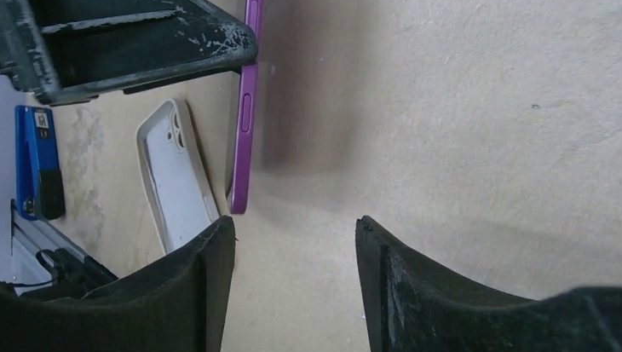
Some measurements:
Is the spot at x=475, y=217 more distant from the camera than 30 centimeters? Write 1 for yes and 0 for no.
0
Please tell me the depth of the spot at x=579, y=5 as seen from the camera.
15.0 centimeters
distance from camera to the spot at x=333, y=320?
22.8 centimeters
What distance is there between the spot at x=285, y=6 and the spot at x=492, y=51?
12.9 centimeters
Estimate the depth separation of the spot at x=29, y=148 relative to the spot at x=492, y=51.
28.9 centimeters
